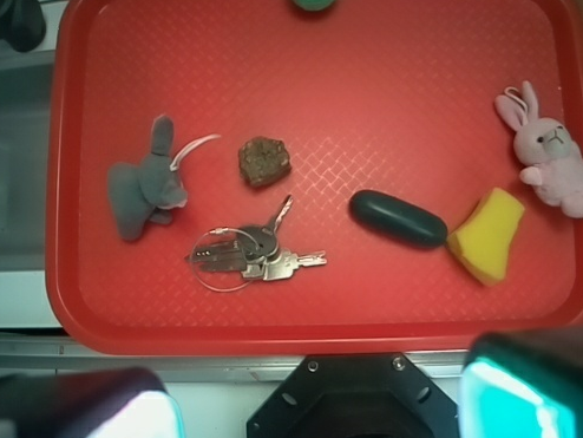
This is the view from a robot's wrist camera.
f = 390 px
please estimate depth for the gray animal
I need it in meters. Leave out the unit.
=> 0.251
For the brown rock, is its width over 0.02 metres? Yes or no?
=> Yes
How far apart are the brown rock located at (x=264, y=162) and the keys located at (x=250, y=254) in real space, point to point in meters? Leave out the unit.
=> 0.066
